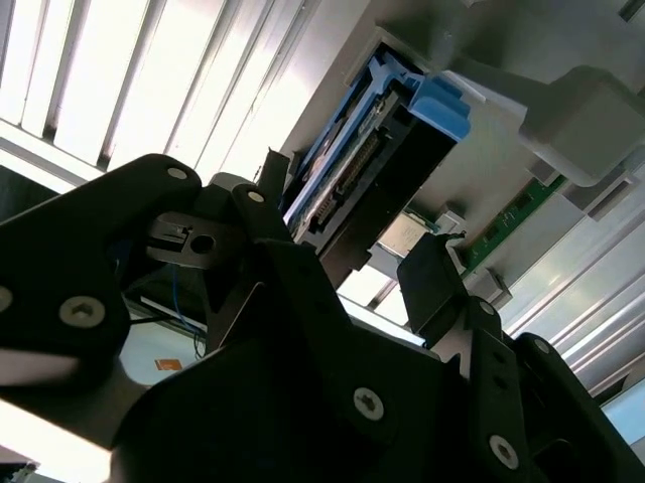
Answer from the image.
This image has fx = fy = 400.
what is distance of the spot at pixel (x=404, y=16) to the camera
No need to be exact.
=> around 23 centimetres
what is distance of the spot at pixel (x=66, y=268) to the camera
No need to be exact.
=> around 7 centimetres
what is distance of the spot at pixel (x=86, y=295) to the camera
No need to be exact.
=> around 6 centimetres
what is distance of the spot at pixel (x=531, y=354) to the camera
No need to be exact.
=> around 11 centimetres
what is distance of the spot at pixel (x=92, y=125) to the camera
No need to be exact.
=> around 28 centimetres
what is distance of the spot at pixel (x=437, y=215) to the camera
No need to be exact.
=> around 29 centimetres
